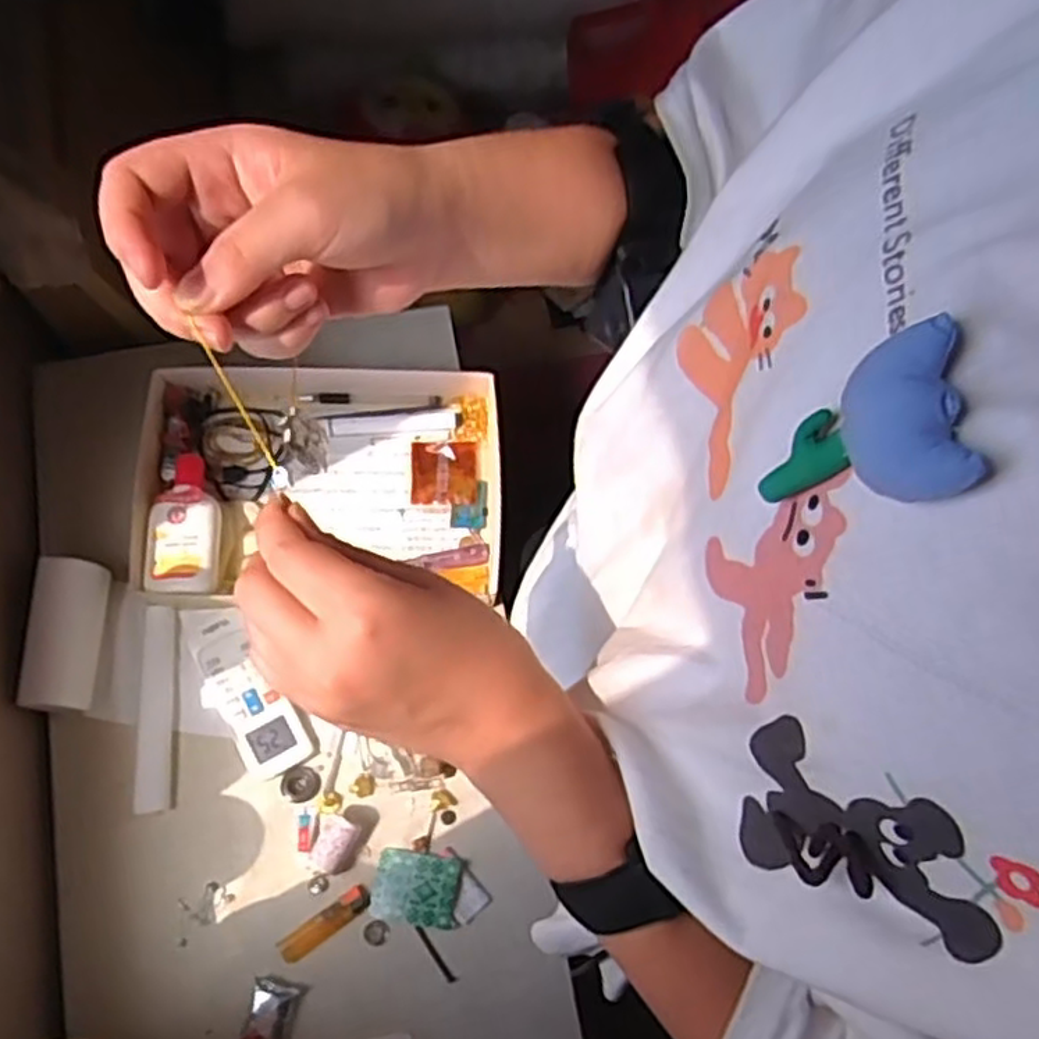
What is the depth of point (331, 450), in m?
0.75
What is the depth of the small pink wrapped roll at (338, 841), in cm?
69.5
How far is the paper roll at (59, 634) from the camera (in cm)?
71.9
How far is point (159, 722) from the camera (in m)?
0.73
